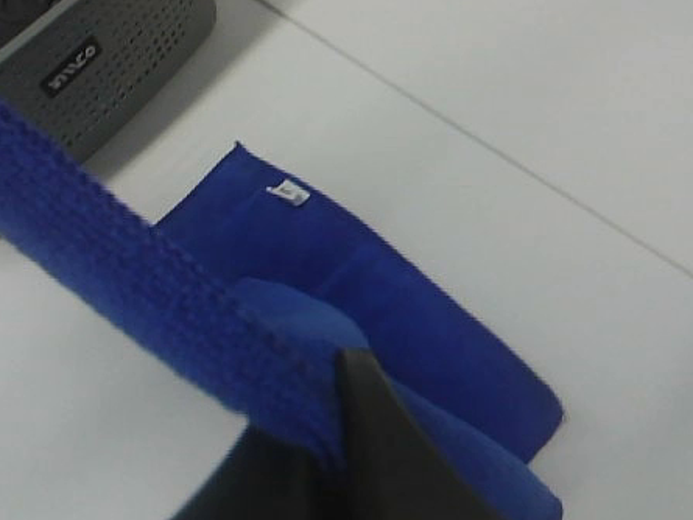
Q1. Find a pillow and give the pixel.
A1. This image doesn't seem to have a pillow in it.

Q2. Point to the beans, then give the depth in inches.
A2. I don't see any beans in this image.

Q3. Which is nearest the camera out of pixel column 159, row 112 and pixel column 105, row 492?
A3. Going with pixel column 105, row 492.

